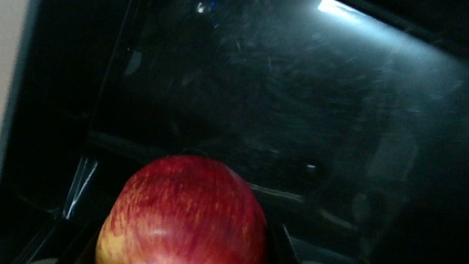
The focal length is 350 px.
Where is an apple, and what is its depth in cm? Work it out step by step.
Pixel: (183, 256)
Opposite edges: (97, 242), (266, 242)
Span in pixels = 266 - 97 = 169 px
Real span ~ 6.3 cm
Depth = focal length * real span / span in pixels = 350 * 6.3 / 169 = 13.0 cm
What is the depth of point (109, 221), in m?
0.13
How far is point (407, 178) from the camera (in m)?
0.24
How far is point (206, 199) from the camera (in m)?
0.13
